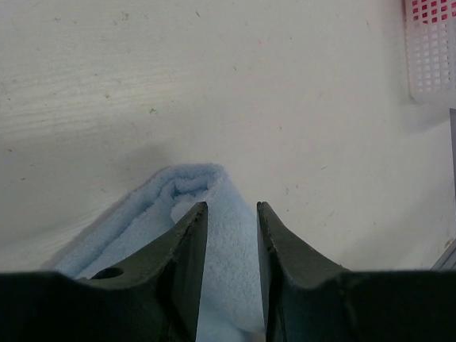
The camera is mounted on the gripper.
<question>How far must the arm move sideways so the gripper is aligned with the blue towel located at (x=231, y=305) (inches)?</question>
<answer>0.2 inches to the left.</answer>
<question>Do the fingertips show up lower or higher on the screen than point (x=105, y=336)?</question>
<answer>Higher.</answer>
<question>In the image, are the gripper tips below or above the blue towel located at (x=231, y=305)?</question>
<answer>Above.</answer>
